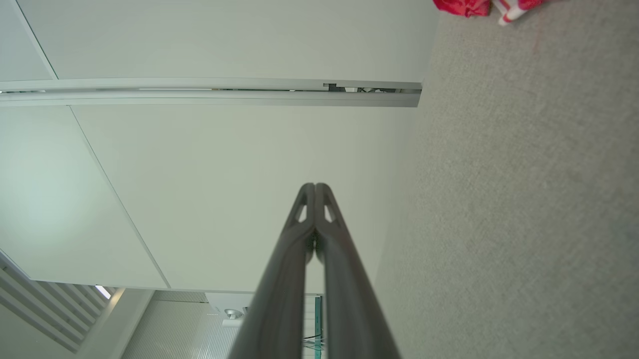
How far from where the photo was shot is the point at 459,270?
0.233 m

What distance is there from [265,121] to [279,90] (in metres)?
0.095

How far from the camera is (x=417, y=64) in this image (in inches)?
24.02

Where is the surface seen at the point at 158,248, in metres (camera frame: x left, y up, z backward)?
(0.680, -0.313, -1.032)

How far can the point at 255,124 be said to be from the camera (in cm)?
69.8

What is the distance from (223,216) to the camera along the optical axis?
91.5 centimetres

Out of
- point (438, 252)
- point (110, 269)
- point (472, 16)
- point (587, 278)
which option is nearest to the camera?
point (587, 278)

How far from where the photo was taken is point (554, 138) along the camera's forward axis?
14.0 cm

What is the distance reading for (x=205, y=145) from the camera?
741 mm

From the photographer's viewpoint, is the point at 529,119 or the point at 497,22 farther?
the point at 497,22

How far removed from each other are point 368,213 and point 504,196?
733 mm

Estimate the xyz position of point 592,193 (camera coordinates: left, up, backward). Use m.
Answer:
(-0.141, -0.009, -0.118)

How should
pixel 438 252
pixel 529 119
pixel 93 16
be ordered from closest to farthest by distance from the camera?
pixel 529 119, pixel 438 252, pixel 93 16

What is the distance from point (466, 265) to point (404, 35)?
0.546 metres

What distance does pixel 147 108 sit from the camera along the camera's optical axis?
674 millimetres

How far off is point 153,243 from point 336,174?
0.832 metres

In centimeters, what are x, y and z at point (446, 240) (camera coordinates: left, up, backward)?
(-13.7, -6.9, -25.9)

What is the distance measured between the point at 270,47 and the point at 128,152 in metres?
0.560

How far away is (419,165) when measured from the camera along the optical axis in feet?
1.116

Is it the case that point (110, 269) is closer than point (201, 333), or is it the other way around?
point (110, 269)

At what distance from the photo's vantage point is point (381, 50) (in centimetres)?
59.3

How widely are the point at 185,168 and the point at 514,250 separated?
2.778 feet

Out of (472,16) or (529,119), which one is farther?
(472,16)
